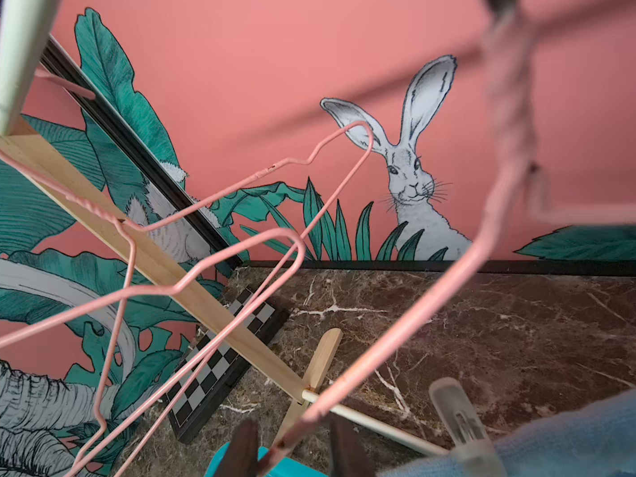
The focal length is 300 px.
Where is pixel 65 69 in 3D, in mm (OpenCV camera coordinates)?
(-482, -300, 544)

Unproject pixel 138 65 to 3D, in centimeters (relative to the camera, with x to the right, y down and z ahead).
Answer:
(-30.8, -27.3, 49.9)

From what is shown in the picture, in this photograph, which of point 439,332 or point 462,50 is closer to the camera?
point 462,50

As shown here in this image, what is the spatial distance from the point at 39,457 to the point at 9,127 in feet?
2.005

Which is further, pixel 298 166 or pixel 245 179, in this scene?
pixel 245 179

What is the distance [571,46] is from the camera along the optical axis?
296mm

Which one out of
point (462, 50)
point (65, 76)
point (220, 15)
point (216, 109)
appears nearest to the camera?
point (462, 50)

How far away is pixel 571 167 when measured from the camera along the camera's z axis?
1.182 ft

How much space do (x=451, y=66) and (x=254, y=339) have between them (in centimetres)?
35.8

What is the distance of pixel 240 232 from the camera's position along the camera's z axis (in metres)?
0.738

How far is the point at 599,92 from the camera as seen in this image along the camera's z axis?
1.016 ft

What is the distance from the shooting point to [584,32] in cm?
28.8

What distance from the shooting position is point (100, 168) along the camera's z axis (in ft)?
1.941

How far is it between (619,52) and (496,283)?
24.9cm

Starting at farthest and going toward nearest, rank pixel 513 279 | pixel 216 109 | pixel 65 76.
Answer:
pixel 65 76
pixel 216 109
pixel 513 279

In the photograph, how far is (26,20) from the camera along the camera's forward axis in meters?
0.098

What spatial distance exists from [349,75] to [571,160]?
0.259m

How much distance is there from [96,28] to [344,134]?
44.3cm

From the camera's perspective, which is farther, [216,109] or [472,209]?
[216,109]

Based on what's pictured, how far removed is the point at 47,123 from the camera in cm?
52.6

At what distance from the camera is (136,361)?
24.40 inches

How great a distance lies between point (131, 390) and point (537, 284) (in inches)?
29.95

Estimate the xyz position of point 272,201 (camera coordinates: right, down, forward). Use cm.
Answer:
(-9.5, -6.7, 60.3)
